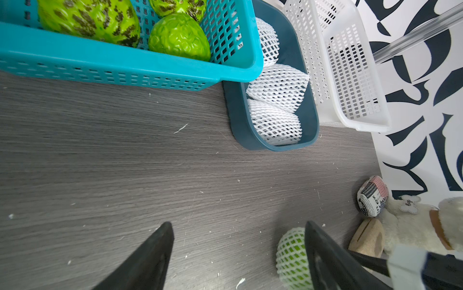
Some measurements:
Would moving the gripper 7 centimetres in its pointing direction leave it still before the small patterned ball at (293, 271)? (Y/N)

N

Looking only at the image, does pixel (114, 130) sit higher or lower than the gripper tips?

Pixel (114, 130) is higher in the image.

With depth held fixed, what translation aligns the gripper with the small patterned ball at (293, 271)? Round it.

Adjust 8 centimetres right and 15 centimetres down.

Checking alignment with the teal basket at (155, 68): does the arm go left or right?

Pretty sure it's left.

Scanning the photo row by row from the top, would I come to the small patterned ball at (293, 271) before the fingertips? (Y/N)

N.

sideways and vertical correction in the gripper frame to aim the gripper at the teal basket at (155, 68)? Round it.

You'd move 6 centimetres left and 8 centimetres up.

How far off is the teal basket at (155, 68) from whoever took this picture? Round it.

Maybe 12 centimetres.

